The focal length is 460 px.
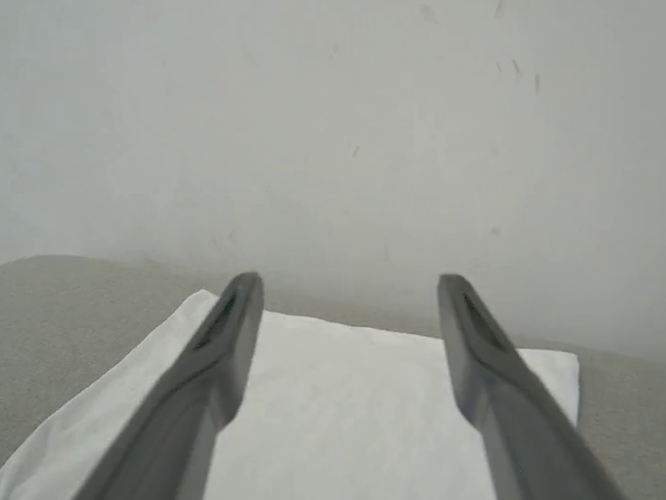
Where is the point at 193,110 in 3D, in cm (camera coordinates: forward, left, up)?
(56.6, 17.2, 17.2)

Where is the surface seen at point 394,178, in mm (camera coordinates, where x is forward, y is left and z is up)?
(494, -66, 77)

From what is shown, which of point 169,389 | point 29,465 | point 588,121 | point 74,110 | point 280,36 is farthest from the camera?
point 74,110

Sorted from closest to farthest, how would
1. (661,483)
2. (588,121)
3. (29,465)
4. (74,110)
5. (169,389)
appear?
(169,389) < (661,483) < (29,465) < (588,121) < (74,110)

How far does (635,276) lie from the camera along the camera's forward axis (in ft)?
1.43

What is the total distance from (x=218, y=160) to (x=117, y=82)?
0.17 m

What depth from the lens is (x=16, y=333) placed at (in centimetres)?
46.0

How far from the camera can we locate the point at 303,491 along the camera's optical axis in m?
0.27

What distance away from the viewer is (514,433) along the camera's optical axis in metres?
0.07

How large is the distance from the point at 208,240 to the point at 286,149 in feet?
0.69

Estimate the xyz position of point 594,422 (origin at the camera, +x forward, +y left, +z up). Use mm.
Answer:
(302, -173, -115)

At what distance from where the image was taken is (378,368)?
1.180ft

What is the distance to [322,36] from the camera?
450mm

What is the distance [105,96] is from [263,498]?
56.1cm

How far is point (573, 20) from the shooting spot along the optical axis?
35.5 cm

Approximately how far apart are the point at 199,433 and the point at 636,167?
1.435 ft

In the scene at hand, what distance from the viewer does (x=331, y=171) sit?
524mm

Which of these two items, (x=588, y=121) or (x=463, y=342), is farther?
(x=588, y=121)

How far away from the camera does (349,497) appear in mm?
267

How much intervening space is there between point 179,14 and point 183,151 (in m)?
0.17

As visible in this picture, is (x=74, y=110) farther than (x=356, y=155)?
Yes

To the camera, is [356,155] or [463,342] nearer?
[463,342]

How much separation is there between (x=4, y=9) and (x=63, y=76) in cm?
12.1
